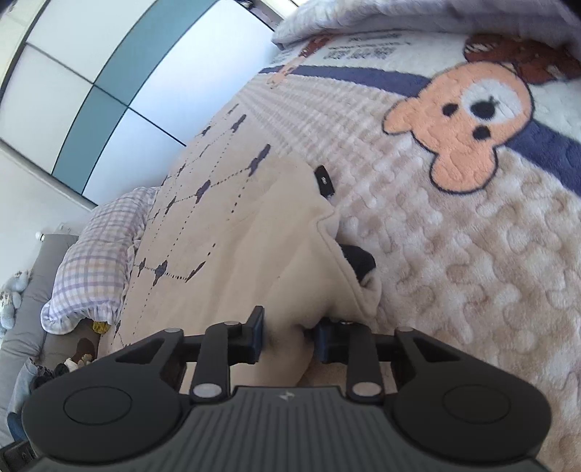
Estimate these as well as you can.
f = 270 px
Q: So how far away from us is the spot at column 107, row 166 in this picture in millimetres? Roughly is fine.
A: 1408
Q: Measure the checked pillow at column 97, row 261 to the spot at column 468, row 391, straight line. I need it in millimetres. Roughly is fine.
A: 938
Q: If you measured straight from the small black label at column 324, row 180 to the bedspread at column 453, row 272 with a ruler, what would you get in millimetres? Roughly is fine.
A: 135
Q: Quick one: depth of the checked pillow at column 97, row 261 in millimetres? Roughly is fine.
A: 720
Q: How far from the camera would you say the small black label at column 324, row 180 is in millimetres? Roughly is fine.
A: 223
